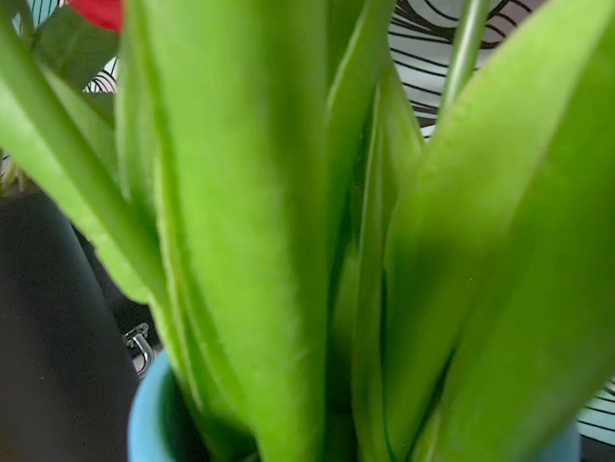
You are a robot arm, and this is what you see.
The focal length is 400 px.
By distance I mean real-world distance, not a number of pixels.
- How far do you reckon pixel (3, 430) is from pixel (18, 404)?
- Roughly 23 millimeters.
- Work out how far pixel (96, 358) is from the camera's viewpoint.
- Roughly 260 millimeters.
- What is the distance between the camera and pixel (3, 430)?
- Roughly 257 millimeters.
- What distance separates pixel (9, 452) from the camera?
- Roughly 262 millimeters.
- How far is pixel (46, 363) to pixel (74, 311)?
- Roughly 30 millimeters.
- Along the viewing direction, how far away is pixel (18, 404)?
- Roughly 249 millimeters.
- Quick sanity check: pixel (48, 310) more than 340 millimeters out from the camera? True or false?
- False.
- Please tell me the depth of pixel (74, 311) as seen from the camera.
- Roughly 248 millimeters.
